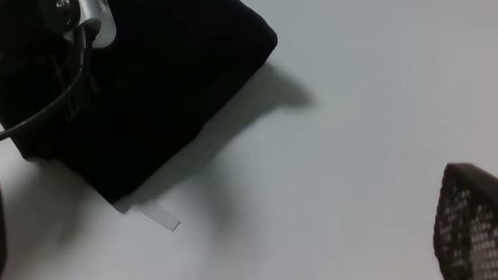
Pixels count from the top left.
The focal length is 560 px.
Operator: State the lateral offset of the folded black short sleeve at <180, 64> with respect to the gripper tips. Give it in mm. Positive means right.
Robot: -17
Operator: What advance is still needed to bring the fingertips level with the folded black short sleeve at <180, 64>? Give it in mm.
Robot: 295
